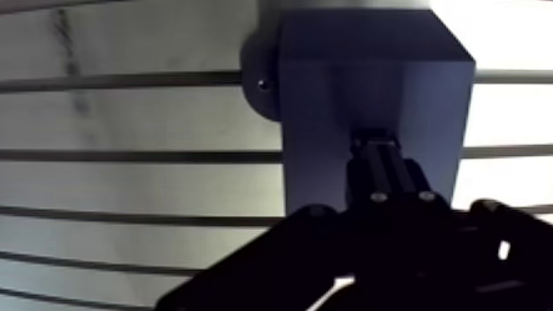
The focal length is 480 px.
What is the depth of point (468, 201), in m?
0.290
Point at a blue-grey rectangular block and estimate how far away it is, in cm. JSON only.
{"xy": [376, 65], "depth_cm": 17.2}
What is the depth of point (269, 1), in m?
0.231
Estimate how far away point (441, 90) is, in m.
0.176
